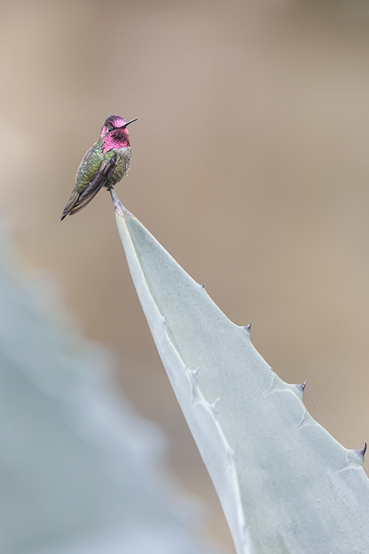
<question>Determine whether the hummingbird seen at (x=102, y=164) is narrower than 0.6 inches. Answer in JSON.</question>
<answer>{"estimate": false}</answer>
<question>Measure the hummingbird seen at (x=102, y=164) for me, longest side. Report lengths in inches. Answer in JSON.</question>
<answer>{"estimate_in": 3.6}</answer>
